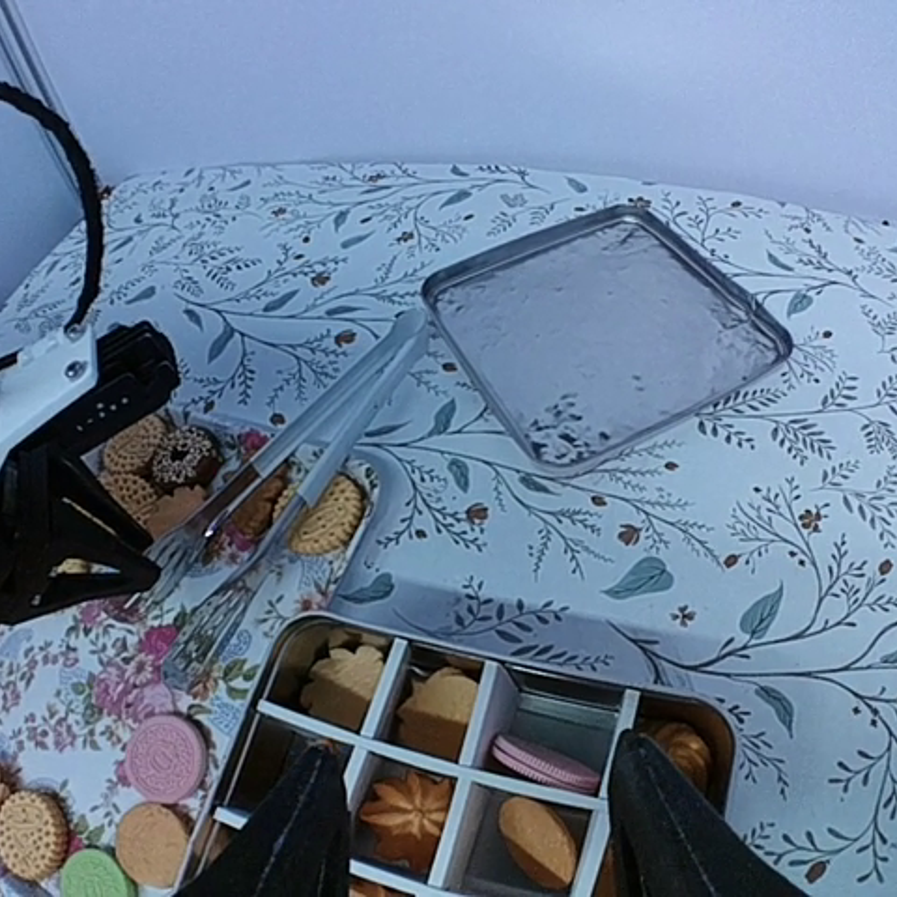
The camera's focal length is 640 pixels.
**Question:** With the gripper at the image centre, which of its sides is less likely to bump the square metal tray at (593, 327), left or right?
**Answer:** left

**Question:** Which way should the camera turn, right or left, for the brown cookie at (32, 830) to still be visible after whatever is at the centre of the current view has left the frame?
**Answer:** left

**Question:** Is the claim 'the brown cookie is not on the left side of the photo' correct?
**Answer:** no

